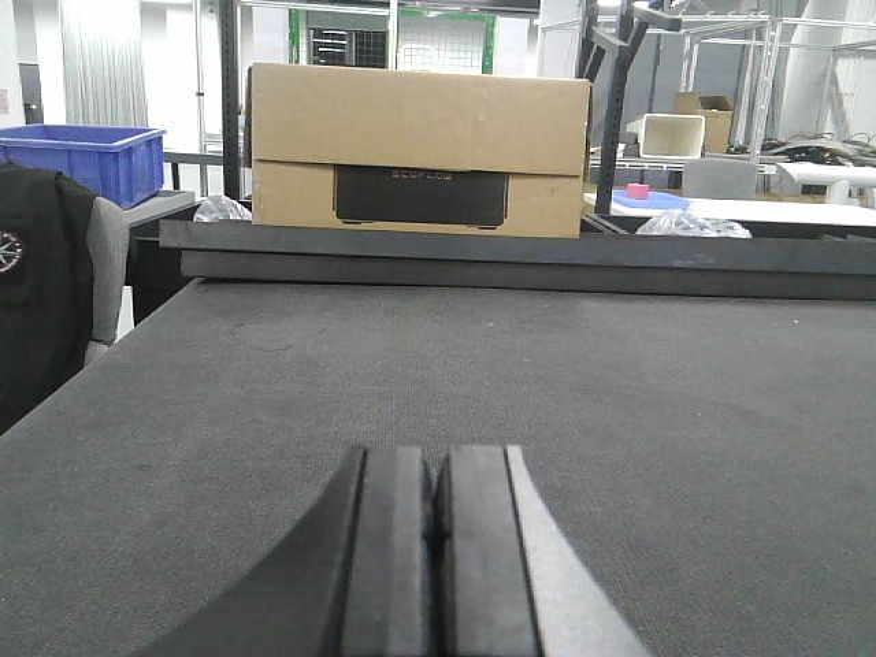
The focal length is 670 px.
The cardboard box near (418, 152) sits 936 millimeters from the camera.
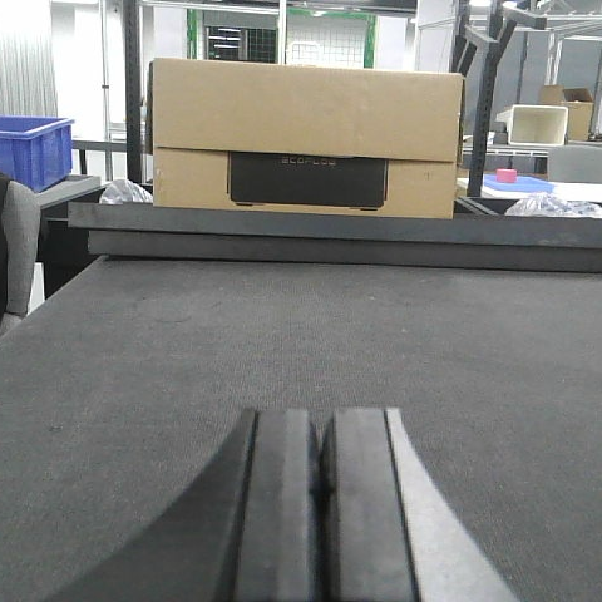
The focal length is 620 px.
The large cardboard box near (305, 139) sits 935 millimeters from the camera.
